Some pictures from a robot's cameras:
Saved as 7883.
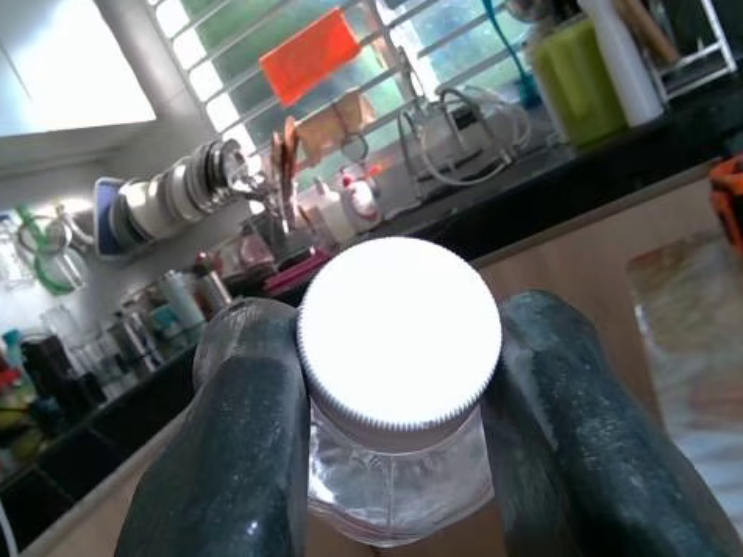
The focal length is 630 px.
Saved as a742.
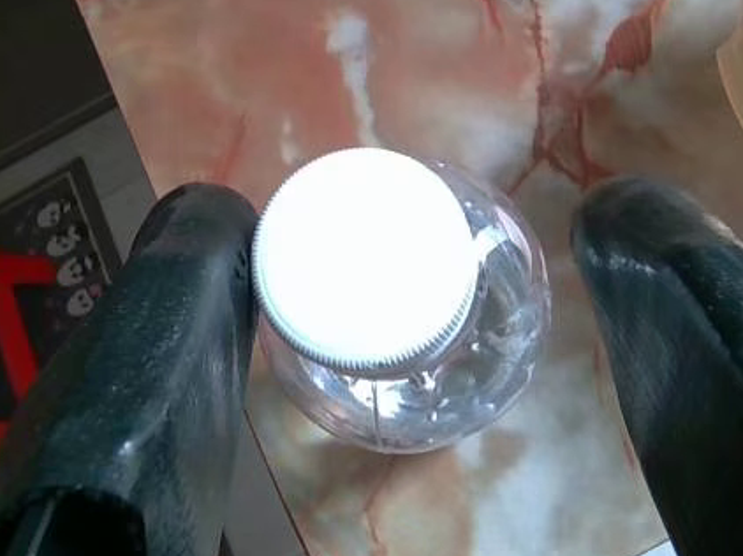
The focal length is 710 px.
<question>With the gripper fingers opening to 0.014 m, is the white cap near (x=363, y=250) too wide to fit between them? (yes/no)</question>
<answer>yes</answer>
